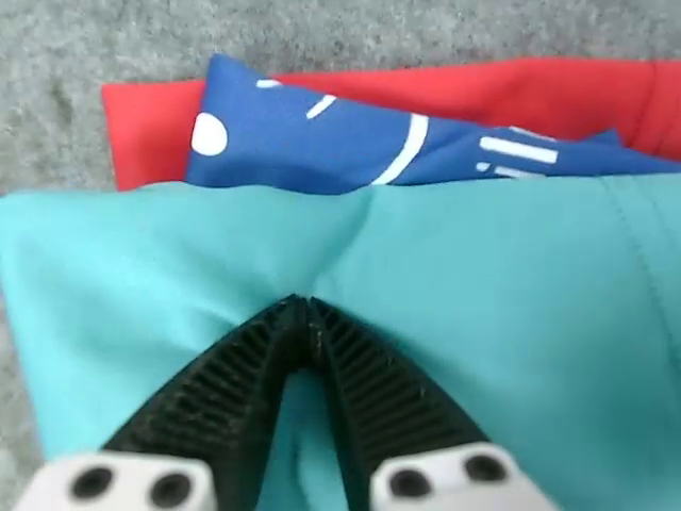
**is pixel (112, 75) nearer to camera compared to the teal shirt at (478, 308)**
No

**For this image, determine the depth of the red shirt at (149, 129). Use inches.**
It's about 5.3 in away.

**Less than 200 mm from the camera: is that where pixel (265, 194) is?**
Yes

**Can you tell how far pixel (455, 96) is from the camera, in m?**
Roughly 0.135 m.

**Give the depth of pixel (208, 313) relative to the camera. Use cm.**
It's roughly 12.6 cm from the lens.

